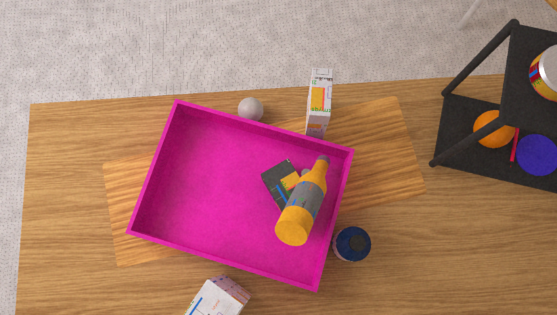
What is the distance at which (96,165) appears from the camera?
96.8cm

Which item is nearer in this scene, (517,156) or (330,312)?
(330,312)

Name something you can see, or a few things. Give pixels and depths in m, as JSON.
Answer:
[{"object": "coaster", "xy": [536, 155], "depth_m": 0.949}, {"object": "bottle", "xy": [303, 205], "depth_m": 0.766}, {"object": "pen", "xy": [514, 146], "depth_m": 0.951}]

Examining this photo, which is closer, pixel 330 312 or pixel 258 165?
pixel 330 312

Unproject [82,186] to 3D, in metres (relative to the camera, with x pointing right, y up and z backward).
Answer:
(-0.440, -0.066, -0.957)

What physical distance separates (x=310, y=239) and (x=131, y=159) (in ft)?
1.447

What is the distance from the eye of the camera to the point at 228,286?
0.787 m

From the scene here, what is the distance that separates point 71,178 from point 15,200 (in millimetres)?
975

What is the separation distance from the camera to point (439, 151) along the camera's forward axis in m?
0.957

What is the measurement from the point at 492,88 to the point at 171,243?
2.640 ft

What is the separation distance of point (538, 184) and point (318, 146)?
1.619 ft

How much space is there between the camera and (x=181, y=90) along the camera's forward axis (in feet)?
5.980

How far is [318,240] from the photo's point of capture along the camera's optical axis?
3.024ft

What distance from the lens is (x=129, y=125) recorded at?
0.989 metres

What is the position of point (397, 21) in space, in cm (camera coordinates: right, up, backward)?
(52.4, 60.0, -188.5)

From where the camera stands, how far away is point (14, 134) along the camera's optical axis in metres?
1.786

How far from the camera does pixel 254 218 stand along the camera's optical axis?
36.78 inches
